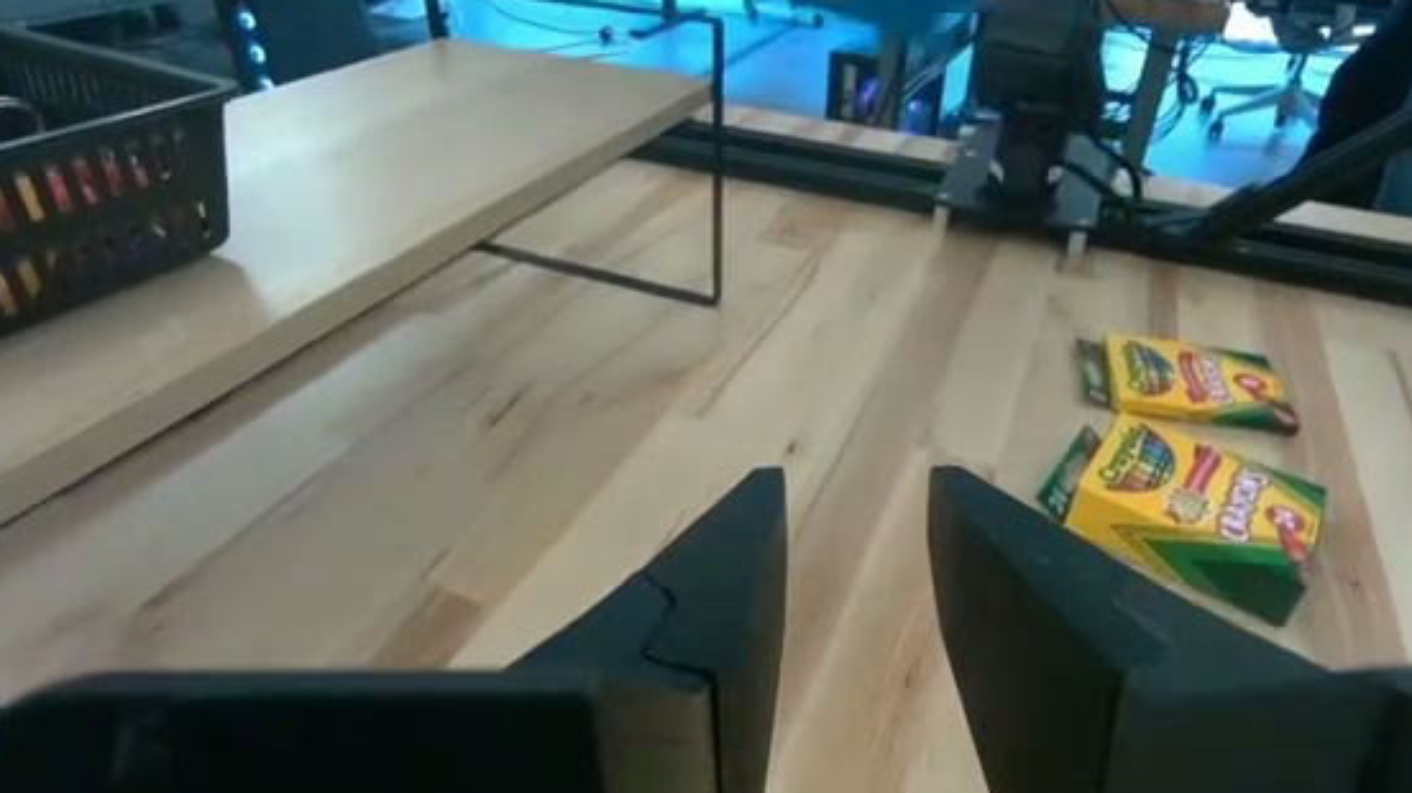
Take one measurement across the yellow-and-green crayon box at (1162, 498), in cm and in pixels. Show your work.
True span ~ 11.4 cm
Edges: (1066, 458), (1309, 560)
Span in the image = sqrt((1309 - 1066)**2 + (560 - 458)**2) = 264 px
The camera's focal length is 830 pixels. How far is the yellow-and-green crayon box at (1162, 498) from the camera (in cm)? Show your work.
Depth = focal length * true span / span in the image = 830 * 11.4 / 264 = 35.8 cm
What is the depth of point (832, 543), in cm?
37.7
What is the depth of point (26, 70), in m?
0.288
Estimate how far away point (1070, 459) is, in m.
0.421
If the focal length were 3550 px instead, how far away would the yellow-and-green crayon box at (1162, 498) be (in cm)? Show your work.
Depth = focal length * true span / span in the image = 3550 * 11.4 / 264 = 153.3 cm
